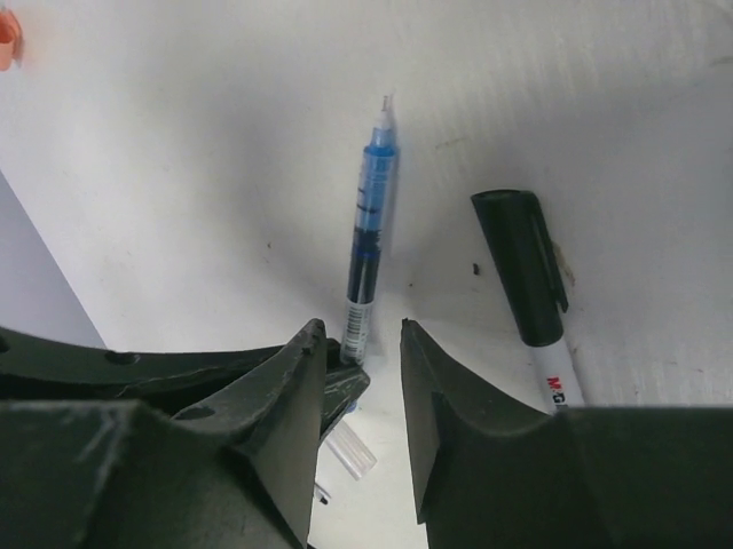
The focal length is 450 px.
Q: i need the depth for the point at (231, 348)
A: 28.2 centimetres.
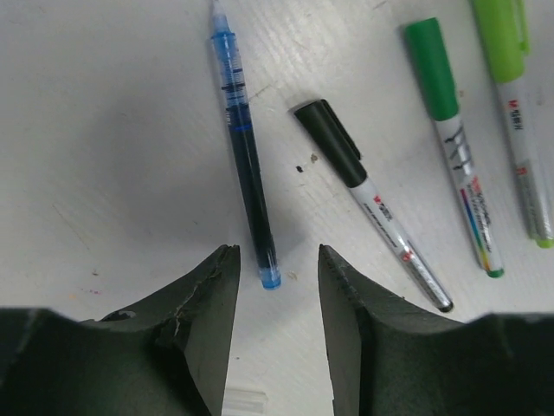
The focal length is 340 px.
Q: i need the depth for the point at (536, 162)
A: 16.0 centimetres.
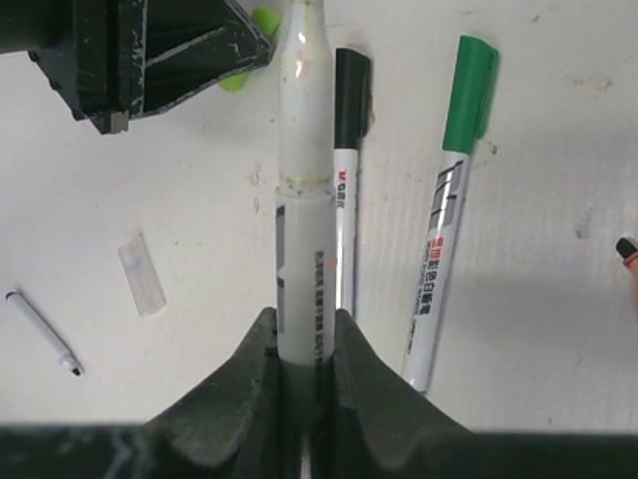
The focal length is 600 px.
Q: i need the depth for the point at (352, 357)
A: 10.9 centimetres.
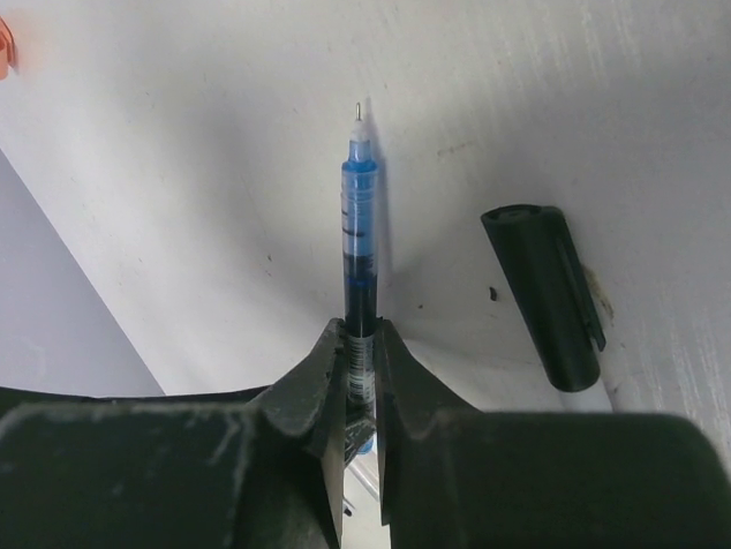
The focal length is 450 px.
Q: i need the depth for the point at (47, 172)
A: 39.8 centimetres.
